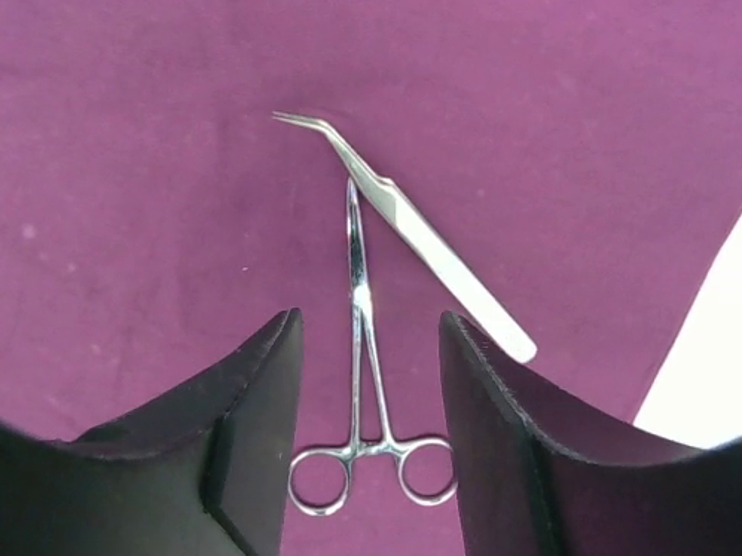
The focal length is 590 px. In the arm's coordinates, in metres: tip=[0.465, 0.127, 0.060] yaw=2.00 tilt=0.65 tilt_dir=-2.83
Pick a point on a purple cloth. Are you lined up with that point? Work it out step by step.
Purple cloth: pixel (103, 207)
Spot straight below the gripper: (358, 276)
Gap right in the image: about -0.078 m
Gap up in the image: about 0.025 m
Image right, in the arm's axes = (cos(yaw), sin(yaw)) = (cos(2.00), sin(2.00)) = (-0.416, 0.909)
Image up, in the arm's axes = (-sin(yaw), cos(yaw)) = (-0.909, -0.416)
Move = gap right * image right + gap up * image up = -0.078 * (-0.416, 0.909) + 0.025 * (-0.909, -0.416) = (0.010, -0.081) m
Target = tip + move = (0.465, 0.127) + (0.010, -0.081) = (0.475, 0.046) m
Length of the move = sqrt(0.010^2 + (-0.081)^2) = 0.082 m
Lined up (within 0.02 m)? 0.082 >= 0.02, so no
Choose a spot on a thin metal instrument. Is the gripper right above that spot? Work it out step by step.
Thin metal instrument: pixel (381, 191)
Spot straight below the gripper: (358, 276)
Gap right in the image: about 0.008 m
Gap up in the image: about 0.028 m
Image right, in the arm's axes = (cos(yaw), sin(yaw)) = (cos(2.00), sin(2.00)) = (-0.416, 0.909)
Image up, in the arm's axes = (-sin(yaw), cos(yaw)) = (-0.909, -0.416)
Move = gap right * image right + gap up * image up = 0.008 * (-0.416, 0.909) + 0.028 * (-0.909, -0.416) = (-0.029, -0.004) m
Target = tip + move = (0.465, 0.127) + (-0.029, -0.004) = (0.436, 0.123) m
Length of the move = sqrt((-0.029)^2 + (-0.004)^2) = 0.029 m
Lined up (within 0.02 m)? 0.029 >= 0.02, so no
